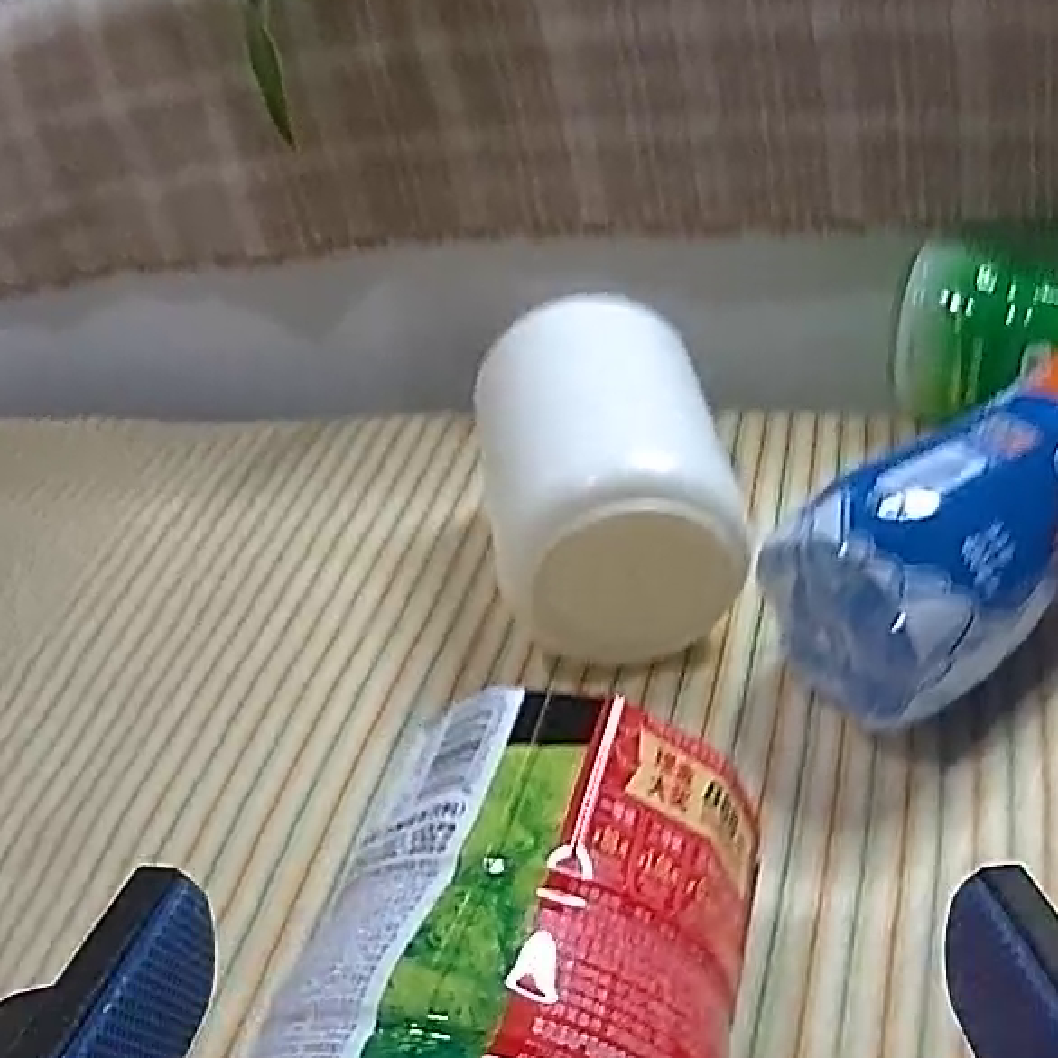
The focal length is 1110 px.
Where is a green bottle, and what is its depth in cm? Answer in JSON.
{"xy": [1051, 313], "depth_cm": 34.0}
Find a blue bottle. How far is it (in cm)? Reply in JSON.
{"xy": [961, 538], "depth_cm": 25.5}
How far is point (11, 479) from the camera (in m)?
0.452
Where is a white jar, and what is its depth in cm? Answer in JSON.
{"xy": [609, 502], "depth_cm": 27.8}
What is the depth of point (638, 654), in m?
0.312
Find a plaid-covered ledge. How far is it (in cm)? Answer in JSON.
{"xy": [780, 69], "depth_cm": 35.1}
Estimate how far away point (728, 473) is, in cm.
29.4
